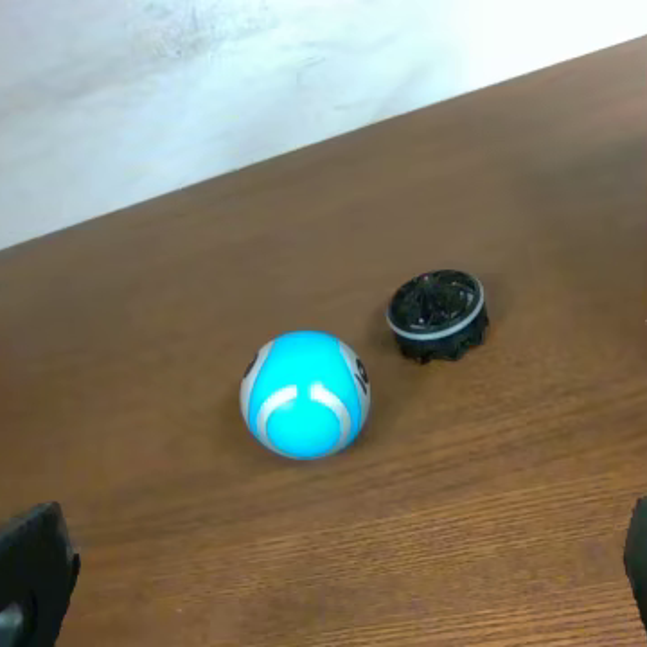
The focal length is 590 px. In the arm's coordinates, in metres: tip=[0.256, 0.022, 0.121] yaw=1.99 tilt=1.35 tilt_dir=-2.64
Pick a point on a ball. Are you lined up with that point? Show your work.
Ball: at (304, 394)
Spot straight below the gripper: below the picture
Gap right in the picture ~ -0.051 m
Gap up in the picture ~ 0.121 m
Picture right, in the arm's axes = (cos(yaw), sin(yaw)) = (cos(1.99), sin(1.99)) = (-0.407, 0.913)
Picture up, in the arm's axes = (-sin(yaw), cos(yaw)) = (-0.913, -0.407)
Move = gap right * picture right + gap up * picture up = -0.051 * (-0.407, 0.913) + 0.121 * (-0.913, -0.407) = (-0.090, -0.096) m
New position = tip + move = (0.256, 0.022) + (-0.090, -0.096) = (0.166, -0.074) m
Length of the move = sqrt((-0.090)**2 + (-0.096)**2) = 0.132 m
Lined up (within 0.02 m)? 0.132 >= 0.02, so no
